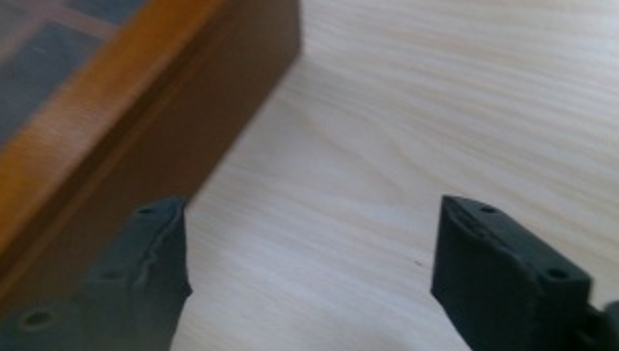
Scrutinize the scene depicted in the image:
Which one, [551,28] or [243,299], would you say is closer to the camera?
[243,299]

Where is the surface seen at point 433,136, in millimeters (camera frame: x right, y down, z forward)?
(49, -15, 187)

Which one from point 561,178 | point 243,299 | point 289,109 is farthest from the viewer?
point 289,109

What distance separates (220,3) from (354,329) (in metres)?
0.12

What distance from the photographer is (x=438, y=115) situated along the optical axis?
0.19 metres

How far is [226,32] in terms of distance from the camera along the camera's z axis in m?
0.16

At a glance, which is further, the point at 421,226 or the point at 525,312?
the point at 421,226

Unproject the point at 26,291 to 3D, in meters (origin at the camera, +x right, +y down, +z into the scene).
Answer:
(-0.077, 0.032, 0.116)

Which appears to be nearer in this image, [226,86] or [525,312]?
[525,312]

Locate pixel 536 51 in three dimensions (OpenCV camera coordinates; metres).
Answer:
(0.098, -0.054, 0.209)

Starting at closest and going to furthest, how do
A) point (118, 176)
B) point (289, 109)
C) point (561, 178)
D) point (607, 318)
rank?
point (607, 318) → point (118, 176) → point (561, 178) → point (289, 109)

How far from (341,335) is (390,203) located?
5.2 centimetres

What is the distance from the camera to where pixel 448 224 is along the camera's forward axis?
0.10m

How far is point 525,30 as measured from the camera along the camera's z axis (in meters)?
0.21

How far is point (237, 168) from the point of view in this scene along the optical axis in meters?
0.18

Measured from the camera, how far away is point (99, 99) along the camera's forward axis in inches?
5.08

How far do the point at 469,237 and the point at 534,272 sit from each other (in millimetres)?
17

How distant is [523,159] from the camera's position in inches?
7.09

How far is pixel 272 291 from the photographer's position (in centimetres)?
15.6

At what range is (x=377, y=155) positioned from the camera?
18.3cm

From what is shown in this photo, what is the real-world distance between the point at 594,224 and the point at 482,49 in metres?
0.09

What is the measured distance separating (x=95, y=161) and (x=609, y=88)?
19.8cm
